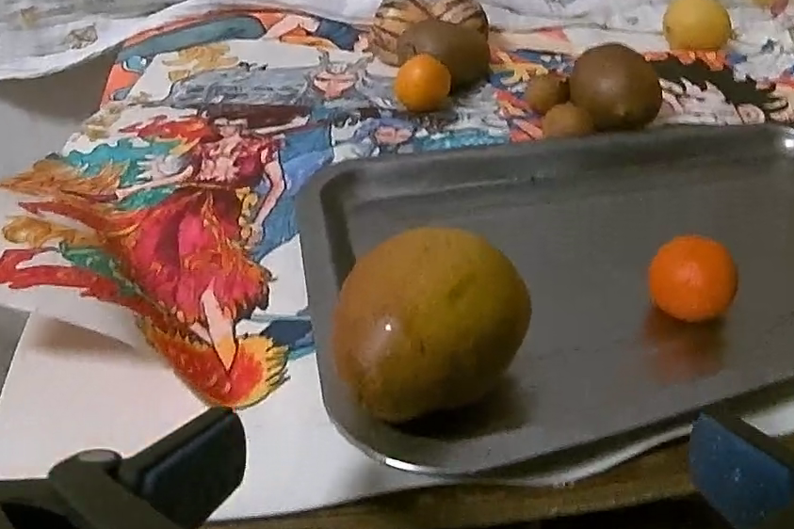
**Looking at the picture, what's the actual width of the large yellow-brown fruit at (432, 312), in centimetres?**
It measures about 5.8 centimeters.

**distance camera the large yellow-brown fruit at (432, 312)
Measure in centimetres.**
It's about 17.9 centimeters away.

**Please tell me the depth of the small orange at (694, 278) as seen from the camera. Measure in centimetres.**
About 23.7 centimeters from the camera.

